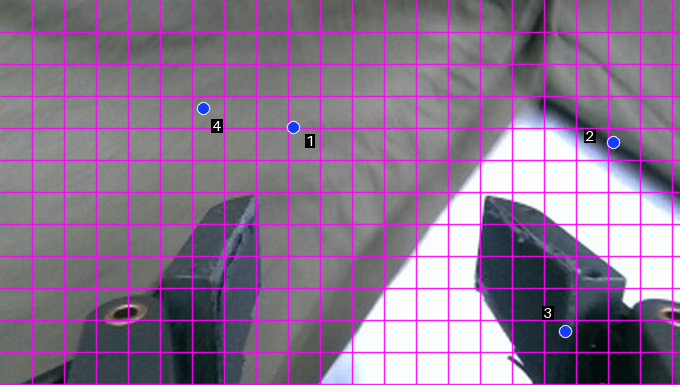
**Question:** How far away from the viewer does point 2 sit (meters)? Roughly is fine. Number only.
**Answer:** 0.21

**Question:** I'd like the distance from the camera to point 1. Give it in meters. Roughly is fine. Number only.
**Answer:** 0.19

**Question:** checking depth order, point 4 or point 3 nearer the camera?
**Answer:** point 3

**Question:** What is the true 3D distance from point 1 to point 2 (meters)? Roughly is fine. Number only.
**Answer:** 0.14

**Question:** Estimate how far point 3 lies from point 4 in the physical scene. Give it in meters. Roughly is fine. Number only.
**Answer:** 0.16

